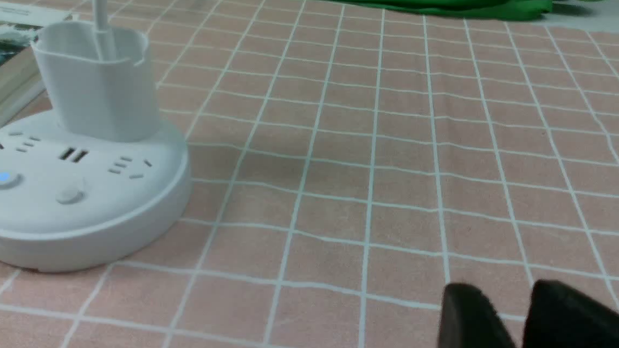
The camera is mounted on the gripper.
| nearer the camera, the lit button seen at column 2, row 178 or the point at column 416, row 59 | lit button seen at column 2, row 178 |
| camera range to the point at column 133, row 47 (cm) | 30.4 |
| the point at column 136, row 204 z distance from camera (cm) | 27.2 |
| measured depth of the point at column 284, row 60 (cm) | 46.4 |
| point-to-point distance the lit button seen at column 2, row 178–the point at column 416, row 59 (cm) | 36.1 |
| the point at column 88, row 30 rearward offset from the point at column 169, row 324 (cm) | 5.5 |
